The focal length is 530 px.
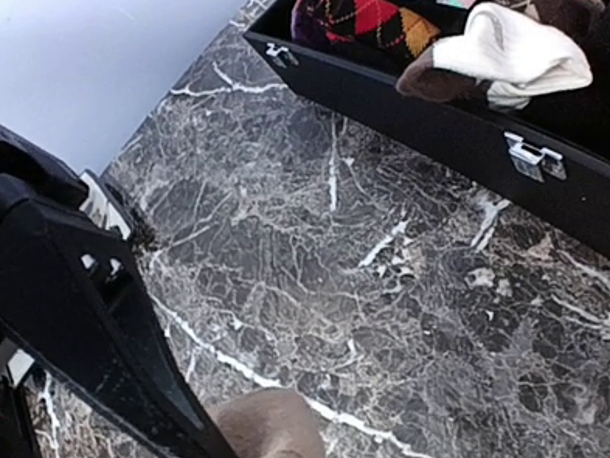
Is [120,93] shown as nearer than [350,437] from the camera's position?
No

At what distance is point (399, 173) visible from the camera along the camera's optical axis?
0.346 m

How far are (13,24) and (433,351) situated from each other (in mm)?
586

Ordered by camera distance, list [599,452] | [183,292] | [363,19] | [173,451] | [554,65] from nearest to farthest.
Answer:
[173,451]
[599,452]
[554,65]
[363,19]
[183,292]

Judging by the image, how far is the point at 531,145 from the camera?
0.207 metres

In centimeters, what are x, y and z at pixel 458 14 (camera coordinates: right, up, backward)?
(10.3, 14.1, -32.3)

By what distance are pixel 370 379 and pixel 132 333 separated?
173 millimetres

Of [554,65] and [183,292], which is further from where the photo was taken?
[183,292]

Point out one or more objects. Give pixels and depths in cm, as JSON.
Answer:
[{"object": "black box", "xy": [432, 118], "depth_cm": 27.6}, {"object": "tan sock", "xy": [273, 437], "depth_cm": 11.9}]

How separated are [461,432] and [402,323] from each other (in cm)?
7.1

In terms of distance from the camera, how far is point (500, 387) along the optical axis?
0.774ft

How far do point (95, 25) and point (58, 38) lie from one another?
5.0 cm

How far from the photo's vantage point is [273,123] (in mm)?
461

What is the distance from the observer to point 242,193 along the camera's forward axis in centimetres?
43.4

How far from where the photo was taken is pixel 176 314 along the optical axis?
0.401 m

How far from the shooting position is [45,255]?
9.3cm

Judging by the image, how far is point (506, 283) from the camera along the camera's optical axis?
0.263 metres

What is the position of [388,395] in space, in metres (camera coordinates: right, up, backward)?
(0.045, -0.086, -0.267)
